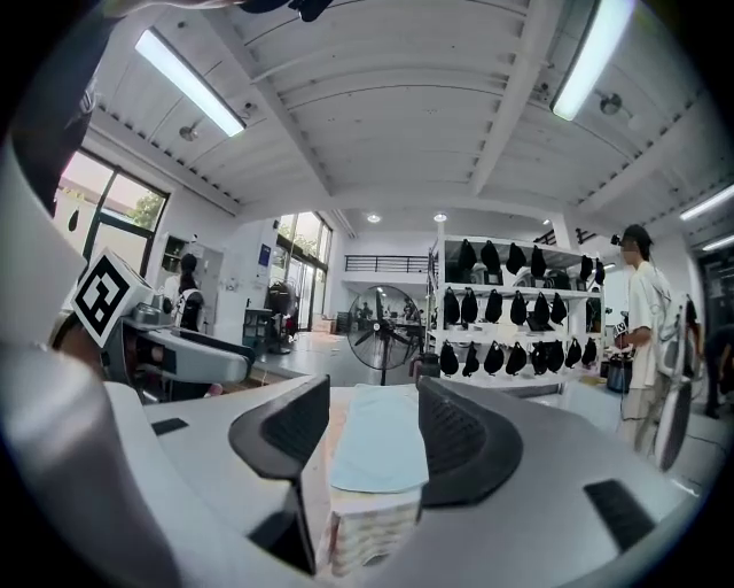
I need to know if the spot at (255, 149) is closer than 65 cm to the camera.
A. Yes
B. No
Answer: B
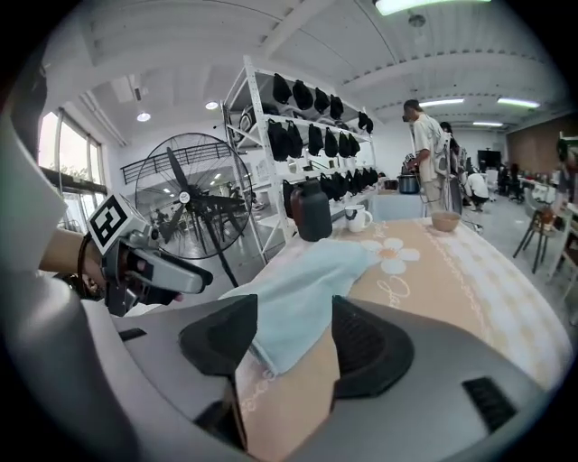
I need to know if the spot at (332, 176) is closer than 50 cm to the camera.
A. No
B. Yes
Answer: A
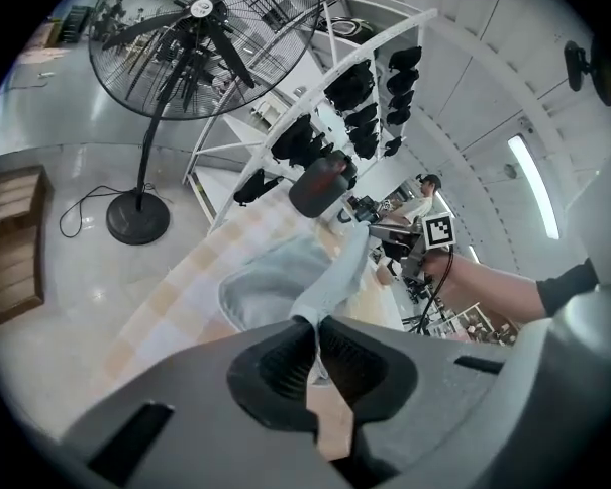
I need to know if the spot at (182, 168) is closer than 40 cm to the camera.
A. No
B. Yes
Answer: A
